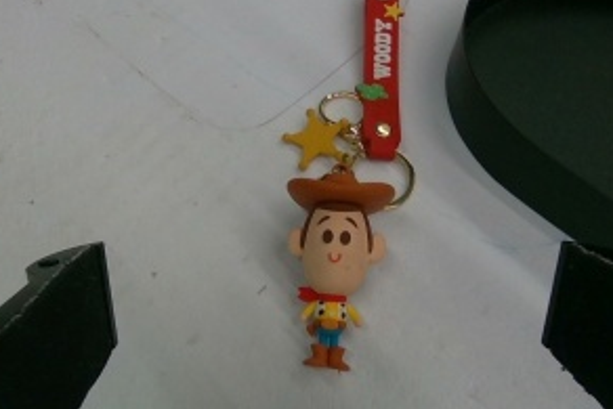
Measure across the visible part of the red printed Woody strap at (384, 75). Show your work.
True span: about 1.6 cm
Edges: (364, 75), (398, 75)
Span in the image = 398 - 364 = 34 px
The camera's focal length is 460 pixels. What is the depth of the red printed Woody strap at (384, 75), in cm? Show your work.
Distance from the camera = focal length * true span / span in the image = 460 * 1.6 / 34 = 21.6 cm
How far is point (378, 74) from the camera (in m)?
0.214
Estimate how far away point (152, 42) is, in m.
0.239
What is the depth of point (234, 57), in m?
0.231
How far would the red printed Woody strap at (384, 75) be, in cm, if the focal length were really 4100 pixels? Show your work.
Distance from the camera = focal length * true span / span in the image = 4100 * 1.6 / 34 = 192.9 cm
